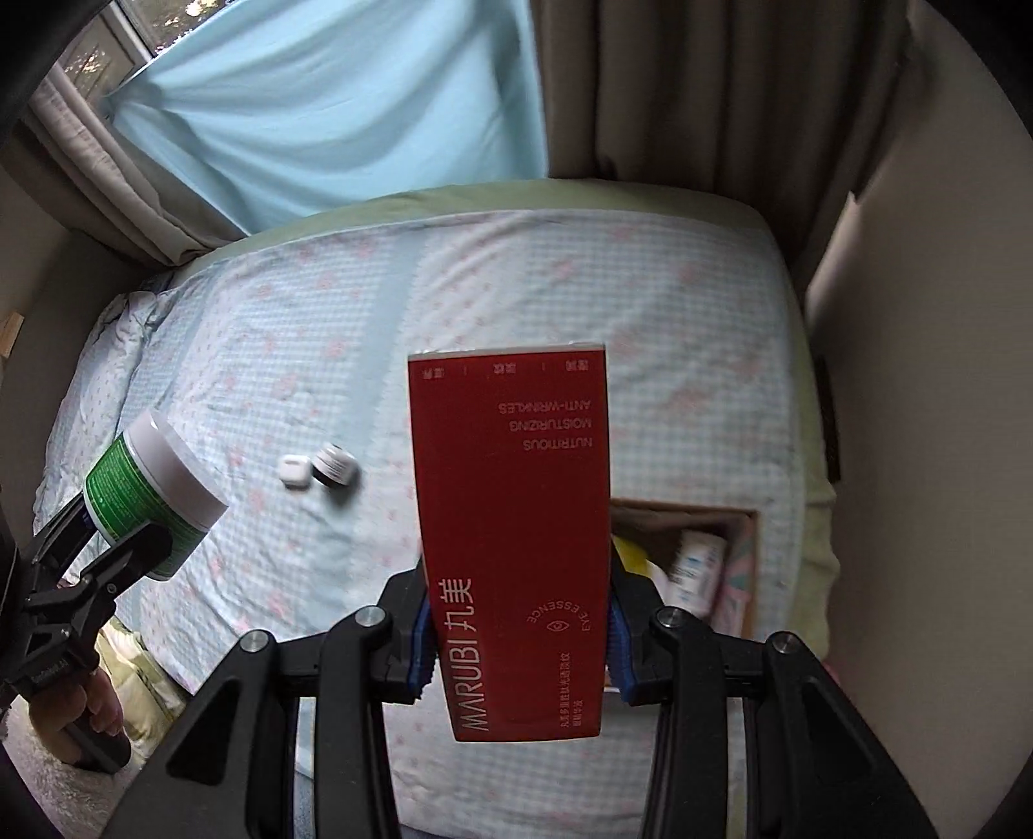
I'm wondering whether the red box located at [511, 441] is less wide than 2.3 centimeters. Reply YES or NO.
NO
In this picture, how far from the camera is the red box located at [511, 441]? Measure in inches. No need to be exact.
About 3 inches
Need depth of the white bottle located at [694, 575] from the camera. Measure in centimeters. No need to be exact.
About 35 centimeters
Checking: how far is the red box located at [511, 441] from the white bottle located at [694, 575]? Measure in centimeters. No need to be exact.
About 35 centimeters
